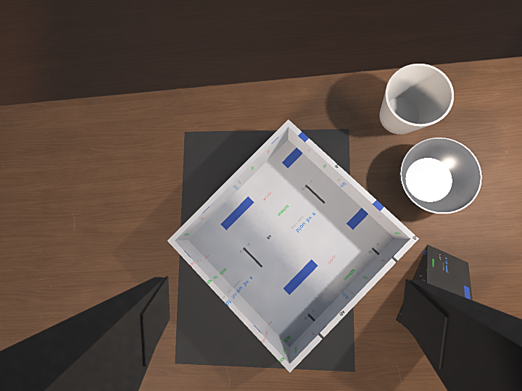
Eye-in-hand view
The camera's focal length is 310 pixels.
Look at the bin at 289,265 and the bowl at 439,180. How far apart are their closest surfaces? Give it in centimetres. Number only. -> 3.8
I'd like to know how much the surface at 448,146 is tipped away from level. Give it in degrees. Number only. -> 68
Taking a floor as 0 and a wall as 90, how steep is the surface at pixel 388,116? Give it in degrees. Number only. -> 80
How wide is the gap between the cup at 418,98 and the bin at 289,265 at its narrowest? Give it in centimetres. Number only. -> 10.0
